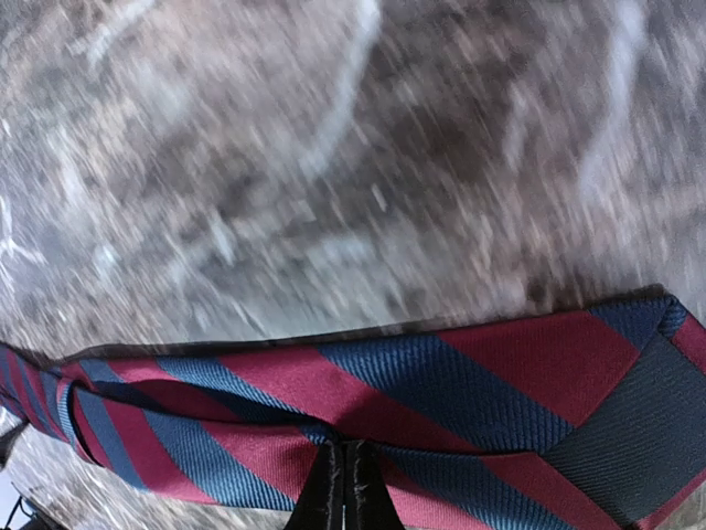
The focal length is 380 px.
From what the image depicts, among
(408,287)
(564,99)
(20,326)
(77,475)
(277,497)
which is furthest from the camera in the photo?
(77,475)

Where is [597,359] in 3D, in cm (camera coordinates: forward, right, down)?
(6.3, 5.1, 1.9)

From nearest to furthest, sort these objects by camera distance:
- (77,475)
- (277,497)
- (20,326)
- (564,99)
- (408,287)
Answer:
(564,99)
(408,287)
(277,497)
(20,326)
(77,475)

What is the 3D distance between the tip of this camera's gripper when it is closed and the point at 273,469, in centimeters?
2.2

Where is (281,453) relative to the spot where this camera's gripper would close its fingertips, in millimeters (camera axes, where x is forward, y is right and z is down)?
(2, -17, 0)

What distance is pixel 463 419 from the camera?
0.077 metres

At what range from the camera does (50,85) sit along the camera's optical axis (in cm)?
10.3

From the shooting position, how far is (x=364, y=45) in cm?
6.7

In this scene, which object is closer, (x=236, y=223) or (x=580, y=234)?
(x=580, y=234)

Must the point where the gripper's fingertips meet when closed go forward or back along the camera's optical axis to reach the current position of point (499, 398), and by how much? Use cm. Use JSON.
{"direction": "back", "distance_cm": 2.1}

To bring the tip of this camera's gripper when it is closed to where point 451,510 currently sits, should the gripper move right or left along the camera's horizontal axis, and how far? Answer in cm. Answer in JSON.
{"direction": "right", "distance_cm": 2.8}

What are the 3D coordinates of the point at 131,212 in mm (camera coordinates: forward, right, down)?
(102, -64, -16)

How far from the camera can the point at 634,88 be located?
0.167 ft

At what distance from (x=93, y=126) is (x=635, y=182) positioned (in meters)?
0.147

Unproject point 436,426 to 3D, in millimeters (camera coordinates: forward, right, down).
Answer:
(80, 22, 37)

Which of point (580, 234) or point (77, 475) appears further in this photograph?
point (77, 475)

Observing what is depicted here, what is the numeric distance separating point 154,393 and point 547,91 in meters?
0.142

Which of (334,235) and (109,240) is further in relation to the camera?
(109,240)

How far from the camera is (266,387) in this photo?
9.5cm

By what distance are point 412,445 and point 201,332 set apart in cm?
6.6

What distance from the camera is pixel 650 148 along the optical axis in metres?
0.053

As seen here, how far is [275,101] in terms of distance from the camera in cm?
7.7

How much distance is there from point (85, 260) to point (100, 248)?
14mm

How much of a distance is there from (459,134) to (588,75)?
0.029 meters

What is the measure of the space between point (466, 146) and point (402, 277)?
0.030m

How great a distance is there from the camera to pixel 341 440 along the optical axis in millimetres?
91

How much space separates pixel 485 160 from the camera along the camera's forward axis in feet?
0.216
